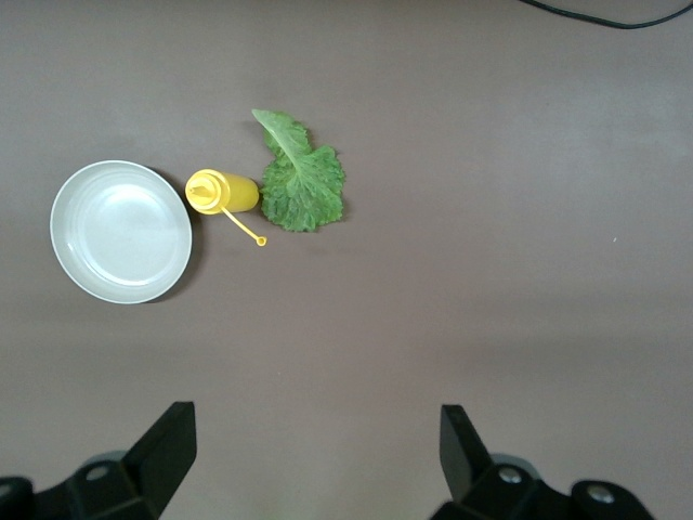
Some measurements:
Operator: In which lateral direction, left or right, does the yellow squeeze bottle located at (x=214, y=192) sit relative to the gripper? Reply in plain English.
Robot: From the hand's current position, the yellow squeeze bottle located at (x=214, y=192) is to the left.
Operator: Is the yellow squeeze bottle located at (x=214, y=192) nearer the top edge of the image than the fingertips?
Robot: Yes.
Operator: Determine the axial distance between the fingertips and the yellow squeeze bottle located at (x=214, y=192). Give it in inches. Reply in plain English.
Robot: The forward distance from the fingertips along the gripper's pointing direction to the yellow squeeze bottle located at (x=214, y=192) is 11.2 inches.
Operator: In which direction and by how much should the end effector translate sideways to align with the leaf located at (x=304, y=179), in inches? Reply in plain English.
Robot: Lining my fingers up with the leaf located at (x=304, y=179) takes a sideways move of 1.7 inches to the left.
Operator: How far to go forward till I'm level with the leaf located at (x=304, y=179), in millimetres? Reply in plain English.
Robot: The remaining forward travel before the fingers are even with the leaf located at (x=304, y=179) is 411 millimetres.
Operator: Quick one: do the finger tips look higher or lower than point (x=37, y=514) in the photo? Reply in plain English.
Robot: In the photo, the finger tips appear higher than point (x=37, y=514).
